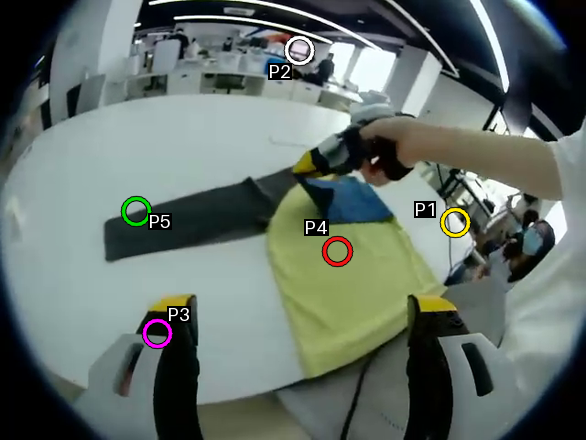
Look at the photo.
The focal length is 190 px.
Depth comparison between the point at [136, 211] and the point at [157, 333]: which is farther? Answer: The point at [136, 211]
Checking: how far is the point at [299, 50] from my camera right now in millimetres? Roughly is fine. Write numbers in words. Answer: Three thousand eight hundred nine millimetres
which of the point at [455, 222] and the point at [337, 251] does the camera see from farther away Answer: The point at [455, 222]
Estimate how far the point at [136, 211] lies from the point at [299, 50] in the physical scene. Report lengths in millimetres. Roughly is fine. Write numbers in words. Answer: Five thousand six hundred two millimetres
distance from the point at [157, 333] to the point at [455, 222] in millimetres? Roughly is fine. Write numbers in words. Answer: Nine hundred twenty-five millimetres
